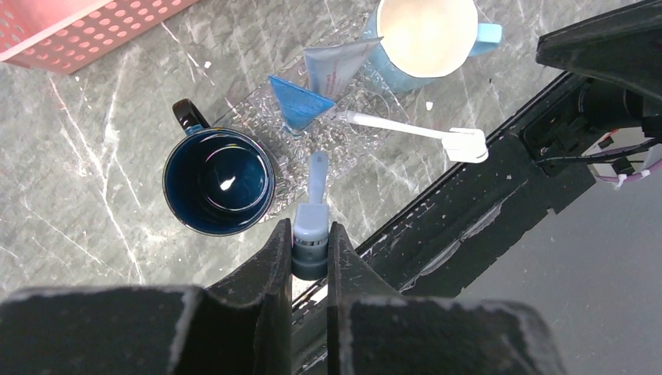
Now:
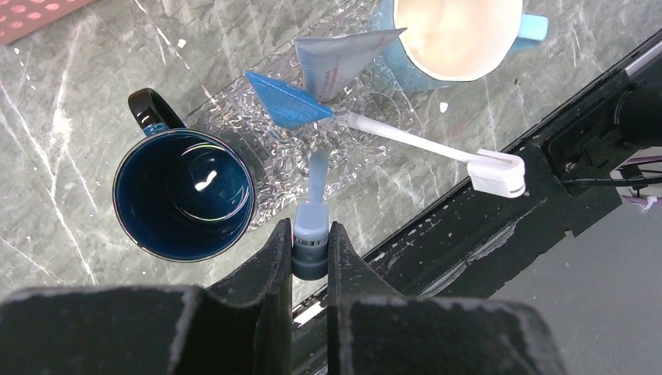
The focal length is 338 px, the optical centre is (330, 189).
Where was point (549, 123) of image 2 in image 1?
[523, 115]
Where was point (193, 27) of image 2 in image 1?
[217, 51]
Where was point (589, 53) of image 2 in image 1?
hidden
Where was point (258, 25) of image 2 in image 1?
[269, 46]
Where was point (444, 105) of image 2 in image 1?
[430, 103]
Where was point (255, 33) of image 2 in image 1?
[267, 53]
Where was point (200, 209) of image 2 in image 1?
[226, 201]
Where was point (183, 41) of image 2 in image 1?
[209, 63]
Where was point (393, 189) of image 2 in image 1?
[390, 178]
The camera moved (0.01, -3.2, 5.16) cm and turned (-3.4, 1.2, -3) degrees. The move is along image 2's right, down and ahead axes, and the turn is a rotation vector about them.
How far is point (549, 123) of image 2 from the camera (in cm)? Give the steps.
Match in image 1: (523, 115)
Lens distortion: small
Without the rotation = (523, 115) rotated by (3.4, -1.2, 3) degrees = (520, 105)
Shift in x = 520 - 549 = -29 px
Pixels from centre = 520 - 330 = 190 px
Depth = (focal length × move right - pixels from centre × move ahead) / shift = (338 × 0.01 - 190 × 5.16) / (-29) = (3.38 - 980.4) / (-29) = -977.02 / (-29) = 33.7 cm
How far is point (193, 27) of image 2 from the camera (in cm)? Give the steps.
Match in image 1: (217, 51)
Lens distortion: small
Without the rotation = (217, 51) rotated by (3.4, -1.2, 3) degrees = (214, 20)
Shift in x = 214 - 193 = 21 px
Pixels from centre = 214 - 330 = -116 px
Depth = (focal length × move right - pixels from centre × move ahead) / shift = (338 × 0.01 - (-116) × 5.16) / 21 = (3.38 - (-598.56)) / 21 = 601.94 / 21 = 28.7 cm
